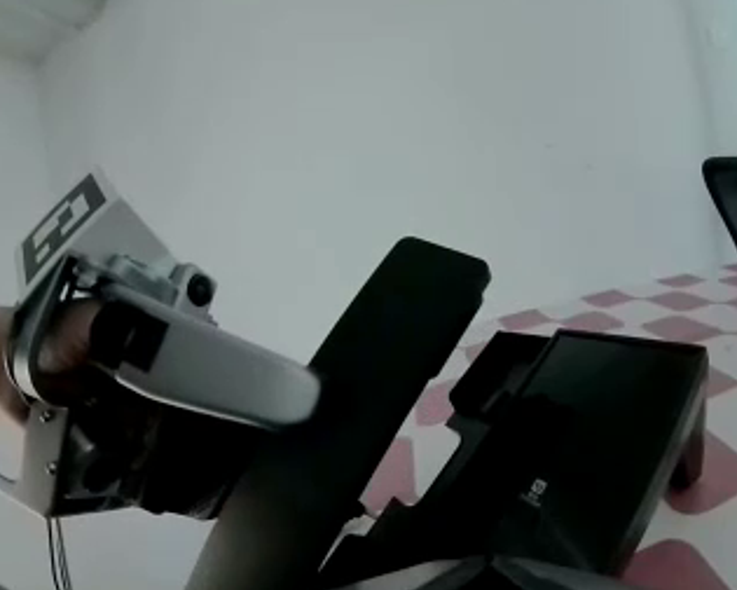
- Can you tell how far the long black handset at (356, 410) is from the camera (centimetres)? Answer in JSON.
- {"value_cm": 12.2}
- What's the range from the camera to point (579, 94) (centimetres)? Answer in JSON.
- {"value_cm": 90.9}
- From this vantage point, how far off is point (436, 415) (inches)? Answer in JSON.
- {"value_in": 12.3}
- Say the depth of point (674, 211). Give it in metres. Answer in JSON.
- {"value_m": 0.914}
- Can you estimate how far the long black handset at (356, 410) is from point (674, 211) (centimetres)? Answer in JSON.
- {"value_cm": 132.2}
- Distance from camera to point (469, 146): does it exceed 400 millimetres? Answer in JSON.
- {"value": true}
